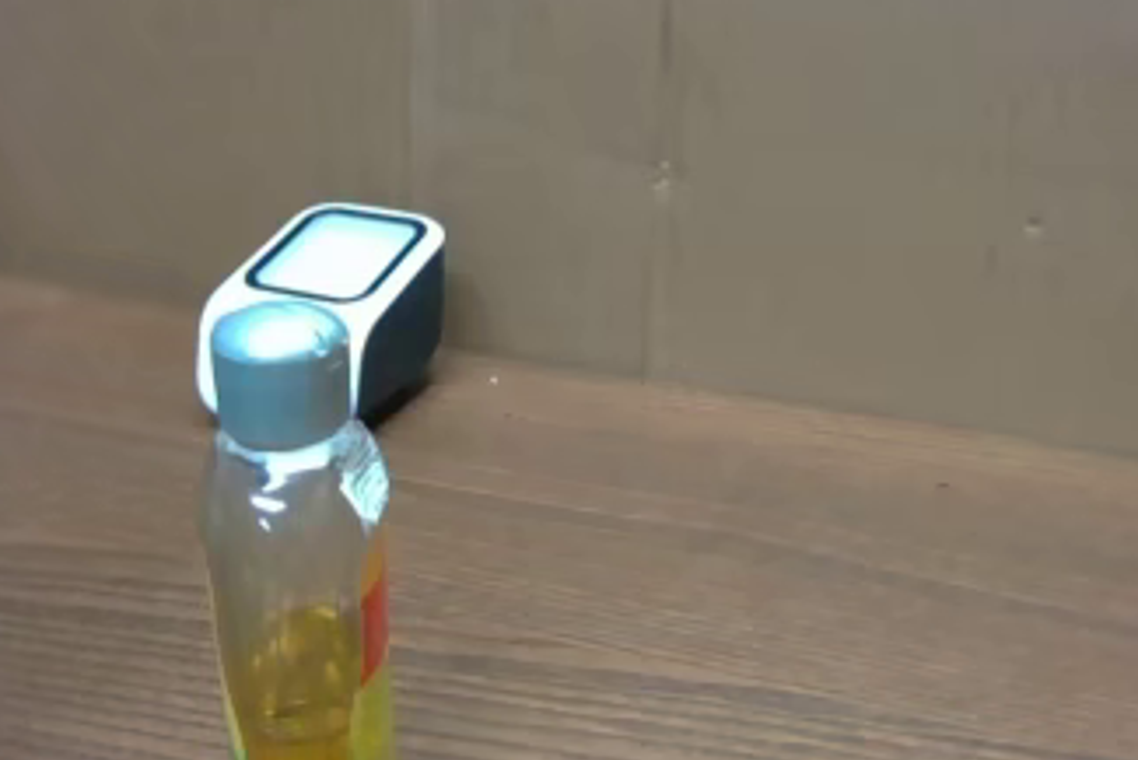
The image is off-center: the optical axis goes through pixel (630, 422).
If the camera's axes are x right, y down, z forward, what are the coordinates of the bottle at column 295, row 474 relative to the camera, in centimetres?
[-7.7, 1.2, 26.3]
